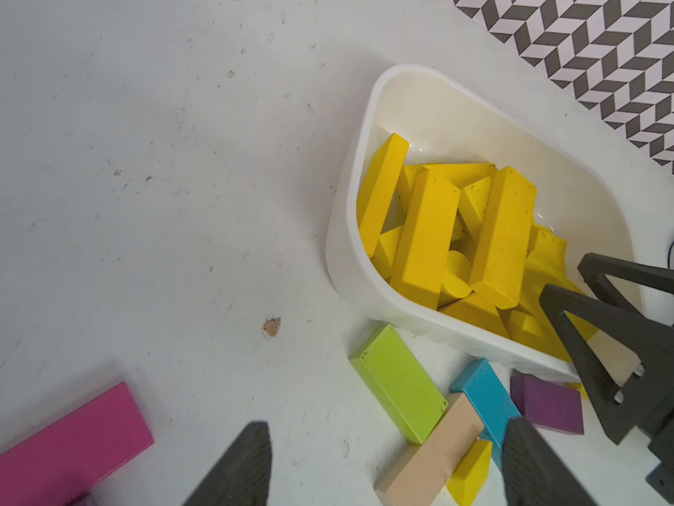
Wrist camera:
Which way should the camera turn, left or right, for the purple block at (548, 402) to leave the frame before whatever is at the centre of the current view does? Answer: left
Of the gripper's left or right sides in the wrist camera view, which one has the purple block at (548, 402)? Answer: right
